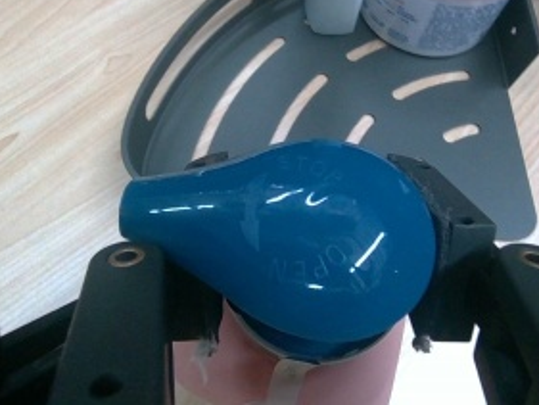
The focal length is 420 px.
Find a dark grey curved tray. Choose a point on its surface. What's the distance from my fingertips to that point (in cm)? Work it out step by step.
Where the fingertips would meet: pixel (304, 202), depth ≈ 11.4 cm
Dark grey curved tray: pixel (461, 104), depth ≈ 26.1 cm
Forward = object depth − fingertip depth = 26.1 − 11.4 = 14.7 cm
Right of the fingertips ≈ 11.2 cm
Down from the fingertips ≈ -5.2 cm
Distance = √(forward² + right² + down²) = √(14.7² + 11.2² + (-5.2)²) = 19.2 cm
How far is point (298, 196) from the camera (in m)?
0.076
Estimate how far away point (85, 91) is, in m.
0.258
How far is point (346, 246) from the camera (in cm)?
7.2
